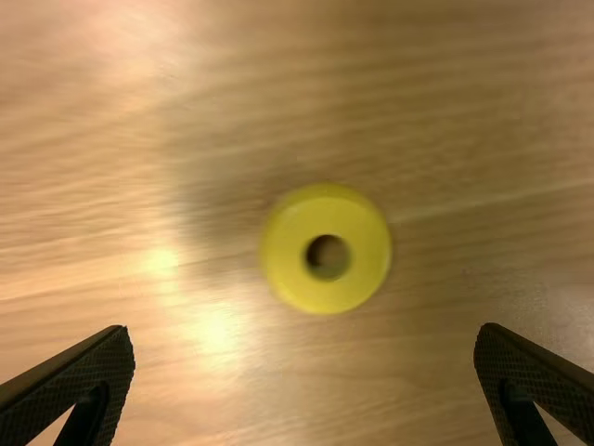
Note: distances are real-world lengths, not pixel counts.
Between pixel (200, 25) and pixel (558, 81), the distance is 132mm.
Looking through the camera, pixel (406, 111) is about 134mm away.
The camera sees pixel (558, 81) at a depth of 134mm.
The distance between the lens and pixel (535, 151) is 139mm.
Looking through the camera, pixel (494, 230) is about 145mm away.
